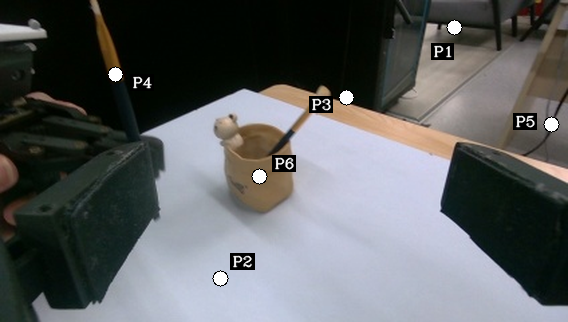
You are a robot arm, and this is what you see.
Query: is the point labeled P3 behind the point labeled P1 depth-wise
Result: Nope
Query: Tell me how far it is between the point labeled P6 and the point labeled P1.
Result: ~4.17 m
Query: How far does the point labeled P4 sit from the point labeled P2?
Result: Somewhere around 0.20 m.
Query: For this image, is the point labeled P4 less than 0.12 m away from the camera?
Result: Nope
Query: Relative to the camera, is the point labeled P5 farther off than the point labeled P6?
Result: Yep
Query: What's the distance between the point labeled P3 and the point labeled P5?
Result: Straight line: 1.16 m.
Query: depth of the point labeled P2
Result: The point labeled P2 sits about 0.27 m away.
